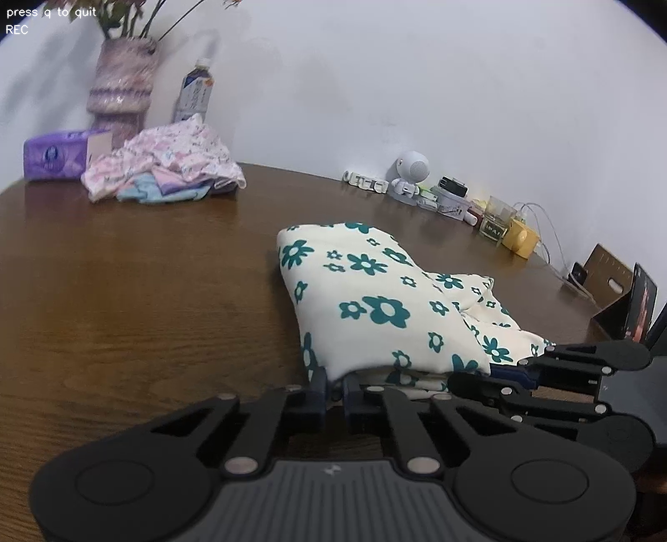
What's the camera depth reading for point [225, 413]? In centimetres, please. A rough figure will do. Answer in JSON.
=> {"value_cm": 8}
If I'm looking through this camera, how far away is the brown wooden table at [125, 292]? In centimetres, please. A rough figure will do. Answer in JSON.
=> {"value_cm": 19}
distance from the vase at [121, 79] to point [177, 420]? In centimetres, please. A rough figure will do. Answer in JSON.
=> {"value_cm": 58}
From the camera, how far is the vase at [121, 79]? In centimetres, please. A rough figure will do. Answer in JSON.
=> {"value_cm": 33}
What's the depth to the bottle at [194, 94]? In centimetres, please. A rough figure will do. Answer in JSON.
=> {"value_cm": 44}
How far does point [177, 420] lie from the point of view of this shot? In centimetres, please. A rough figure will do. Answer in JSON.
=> {"value_cm": 7}
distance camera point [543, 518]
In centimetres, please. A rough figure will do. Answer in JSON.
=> {"value_cm": 4}
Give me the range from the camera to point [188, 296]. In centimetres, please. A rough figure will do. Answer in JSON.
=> {"value_cm": 21}
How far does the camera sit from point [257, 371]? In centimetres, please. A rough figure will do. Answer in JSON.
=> {"value_cm": 18}
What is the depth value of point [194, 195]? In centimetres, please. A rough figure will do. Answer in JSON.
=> {"value_cm": 35}
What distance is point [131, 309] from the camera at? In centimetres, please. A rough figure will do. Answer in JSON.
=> {"value_cm": 18}
